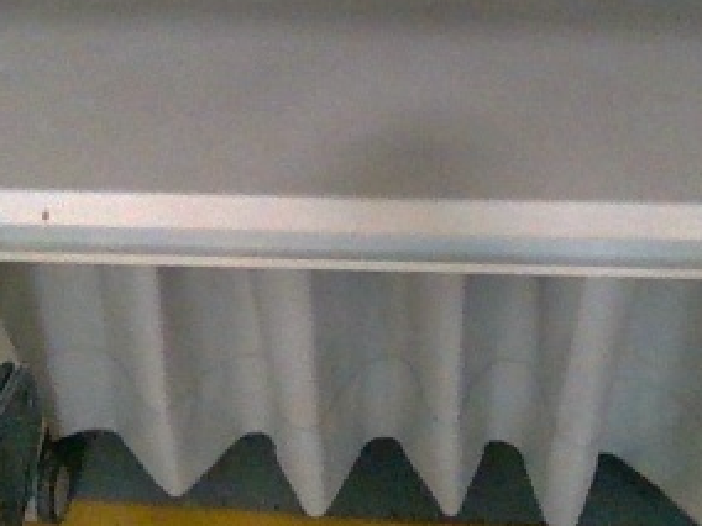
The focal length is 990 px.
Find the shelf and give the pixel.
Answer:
(406,77)

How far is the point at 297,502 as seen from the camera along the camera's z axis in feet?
2.79

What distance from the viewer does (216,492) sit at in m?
0.85

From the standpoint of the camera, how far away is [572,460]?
83.6cm

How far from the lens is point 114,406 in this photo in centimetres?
84.6

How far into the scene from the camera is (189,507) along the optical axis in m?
0.85
